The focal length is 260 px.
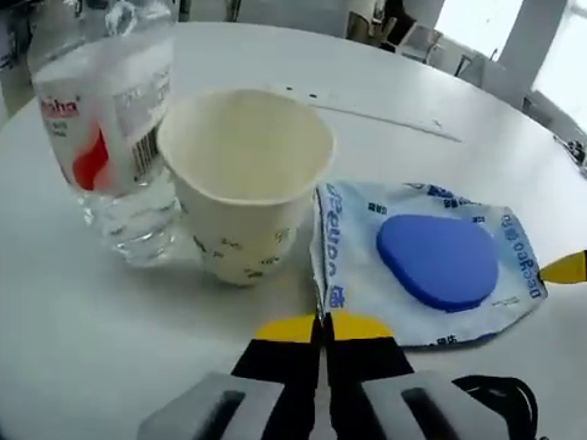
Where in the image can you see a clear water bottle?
[108, 117]

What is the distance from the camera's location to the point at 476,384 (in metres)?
0.099

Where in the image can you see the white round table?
(34, 312)

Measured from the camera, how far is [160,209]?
0.106 metres

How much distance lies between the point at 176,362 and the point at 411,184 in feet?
0.674

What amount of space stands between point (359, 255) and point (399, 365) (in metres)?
0.084

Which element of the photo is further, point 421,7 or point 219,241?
point 421,7

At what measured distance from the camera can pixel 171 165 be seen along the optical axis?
0.071m

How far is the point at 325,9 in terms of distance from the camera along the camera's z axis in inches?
30.08

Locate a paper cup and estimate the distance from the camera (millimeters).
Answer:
(244, 184), 133 millimeters

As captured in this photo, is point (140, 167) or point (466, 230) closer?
point (140, 167)

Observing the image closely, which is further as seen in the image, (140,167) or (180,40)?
(180,40)

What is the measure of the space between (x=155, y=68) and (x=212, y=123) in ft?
0.138

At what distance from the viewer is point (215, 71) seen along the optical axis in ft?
1.060

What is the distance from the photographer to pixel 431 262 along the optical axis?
147 millimetres

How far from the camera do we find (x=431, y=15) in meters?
2.792

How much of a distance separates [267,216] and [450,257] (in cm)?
14.1

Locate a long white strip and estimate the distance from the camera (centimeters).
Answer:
(388, 120), 30.0 centimeters

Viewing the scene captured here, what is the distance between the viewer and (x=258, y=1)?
2.368 ft

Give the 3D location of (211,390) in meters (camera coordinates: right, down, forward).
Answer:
(-0.024, 0.047, 0.057)

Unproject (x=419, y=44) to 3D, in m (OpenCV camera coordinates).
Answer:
(1.358, -1.954, 2.122)
